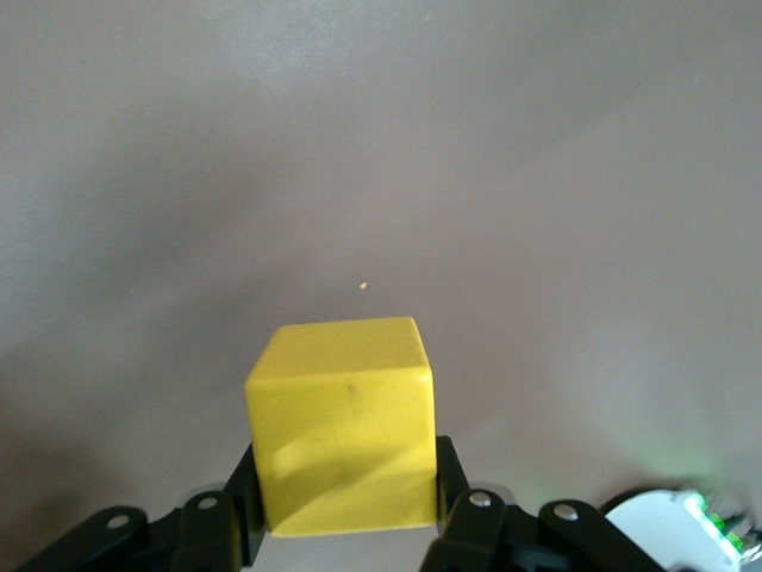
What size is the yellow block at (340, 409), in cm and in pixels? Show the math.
Real size ≈ 6.6 cm
Opposite edges: (334, 322), (350, 533)
Size in the image = √((350 − 334)² + (533 − 322)²) = 212 px
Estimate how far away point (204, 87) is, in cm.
29.0
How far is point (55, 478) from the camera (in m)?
0.390
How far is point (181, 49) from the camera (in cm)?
27.9
